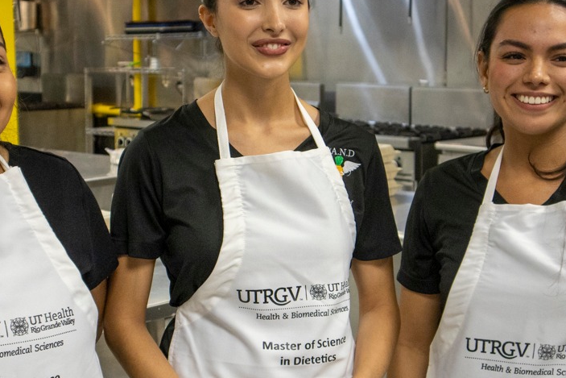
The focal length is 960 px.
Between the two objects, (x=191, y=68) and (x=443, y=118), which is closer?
(x=443, y=118)

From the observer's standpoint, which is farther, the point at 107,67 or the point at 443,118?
the point at 107,67

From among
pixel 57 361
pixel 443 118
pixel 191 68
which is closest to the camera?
pixel 57 361

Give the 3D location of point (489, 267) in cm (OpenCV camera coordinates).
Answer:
(31, 12, 147)

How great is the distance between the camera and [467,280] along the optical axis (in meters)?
1.48

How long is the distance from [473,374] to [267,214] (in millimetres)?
395

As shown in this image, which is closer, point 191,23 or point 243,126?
point 243,126

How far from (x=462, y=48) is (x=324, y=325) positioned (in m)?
4.16

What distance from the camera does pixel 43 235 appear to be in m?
1.37

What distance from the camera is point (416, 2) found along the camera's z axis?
18.3 ft

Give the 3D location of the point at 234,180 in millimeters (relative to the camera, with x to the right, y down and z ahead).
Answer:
(-75, -12, 1486)

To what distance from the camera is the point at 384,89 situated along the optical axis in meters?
5.73

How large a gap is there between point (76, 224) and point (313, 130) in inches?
15.9

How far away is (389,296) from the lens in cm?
159

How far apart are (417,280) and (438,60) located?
412cm

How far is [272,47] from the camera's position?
4.75ft

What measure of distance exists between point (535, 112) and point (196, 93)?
5174mm

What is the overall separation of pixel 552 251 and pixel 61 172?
0.74 metres

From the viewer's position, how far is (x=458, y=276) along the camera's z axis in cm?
148

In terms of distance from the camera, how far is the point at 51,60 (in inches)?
308

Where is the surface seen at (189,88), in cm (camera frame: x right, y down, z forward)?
(-65, -70, 672)

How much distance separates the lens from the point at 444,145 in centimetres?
475

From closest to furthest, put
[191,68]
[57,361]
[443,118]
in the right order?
[57,361]
[443,118]
[191,68]
